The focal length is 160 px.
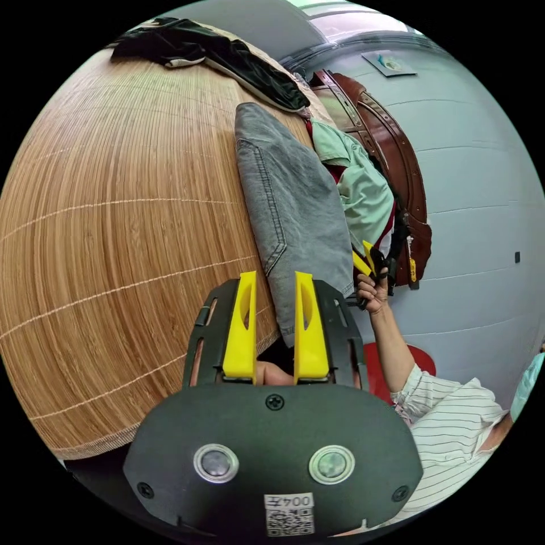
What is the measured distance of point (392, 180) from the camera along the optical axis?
3.476ft

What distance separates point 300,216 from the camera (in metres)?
0.307

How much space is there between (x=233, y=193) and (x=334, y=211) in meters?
0.267

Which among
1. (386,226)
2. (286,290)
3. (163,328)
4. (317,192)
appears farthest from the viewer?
(386,226)

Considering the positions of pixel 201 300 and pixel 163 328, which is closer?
pixel 163 328

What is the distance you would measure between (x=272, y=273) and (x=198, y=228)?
4.75 inches

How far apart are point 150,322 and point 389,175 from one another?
1.791m

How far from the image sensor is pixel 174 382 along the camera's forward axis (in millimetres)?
131

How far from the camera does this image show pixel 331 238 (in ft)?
1.236

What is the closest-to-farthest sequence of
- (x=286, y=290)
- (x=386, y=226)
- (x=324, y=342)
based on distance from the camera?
(x=324, y=342) → (x=286, y=290) → (x=386, y=226)

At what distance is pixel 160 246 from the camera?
0.147m

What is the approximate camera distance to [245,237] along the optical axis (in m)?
0.245

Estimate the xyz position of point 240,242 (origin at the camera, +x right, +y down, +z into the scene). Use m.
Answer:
(-0.050, -0.054, 0.237)

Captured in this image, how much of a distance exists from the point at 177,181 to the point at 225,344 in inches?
8.13

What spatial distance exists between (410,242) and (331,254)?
1380 mm

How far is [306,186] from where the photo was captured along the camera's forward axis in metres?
0.313

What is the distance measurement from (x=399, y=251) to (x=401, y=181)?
837 millimetres

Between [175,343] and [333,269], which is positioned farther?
[333,269]

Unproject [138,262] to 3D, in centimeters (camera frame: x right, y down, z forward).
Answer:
(-13.5, -1.5, 12.7)

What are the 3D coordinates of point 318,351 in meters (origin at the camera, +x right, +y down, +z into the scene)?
(0.021, 0.035, 0.069)

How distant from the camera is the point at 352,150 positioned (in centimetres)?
53.4

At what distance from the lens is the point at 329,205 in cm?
36.4

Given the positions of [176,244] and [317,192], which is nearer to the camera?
[176,244]
